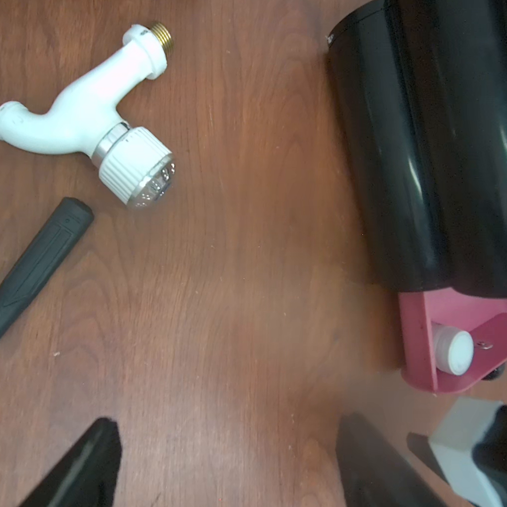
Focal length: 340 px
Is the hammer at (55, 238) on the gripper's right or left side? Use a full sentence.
To grasp the hammer at (55, 238), the jaws have to slide left.
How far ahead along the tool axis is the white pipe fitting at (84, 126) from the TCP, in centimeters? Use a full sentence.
The approach-axis offset between the TCP and the white pipe fitting at (84, 126) is 11.7 cm.
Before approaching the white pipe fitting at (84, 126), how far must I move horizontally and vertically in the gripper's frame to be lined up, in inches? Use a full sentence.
Aligning the claw with the white pipe fitting at (84, 126) in the tool frame takes 3.0 in to the left and 2.2 in up.
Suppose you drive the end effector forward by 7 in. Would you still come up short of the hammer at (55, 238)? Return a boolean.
False
